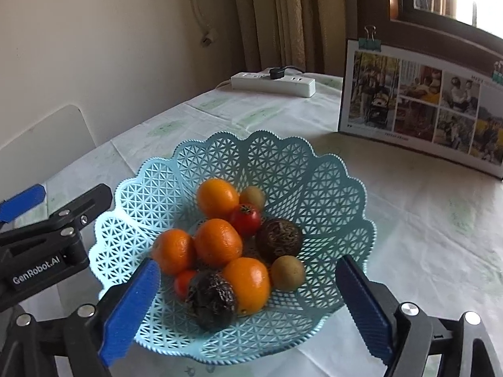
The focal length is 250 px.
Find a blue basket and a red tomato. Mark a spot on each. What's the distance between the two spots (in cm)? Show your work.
Blue basket: pixel (309, 189), depth ≈ 22.4 cm
Red tomato: pixel (244, 217), depth ≈ 20.3 cm
Gap across the image ≈ 6.4 cm
Depth gap = 22.4 - 20.3 = 2.1 cm
Distance = sqrt(gap across the image^2 + depth gap^2) = sqrt(6.4^2 + 2.1^2) = 6.7 cm
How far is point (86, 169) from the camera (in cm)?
35.3
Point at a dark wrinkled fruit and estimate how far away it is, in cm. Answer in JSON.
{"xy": [210, 301], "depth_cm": 13.2}
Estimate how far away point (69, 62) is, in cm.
48.1
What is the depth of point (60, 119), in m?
0.533
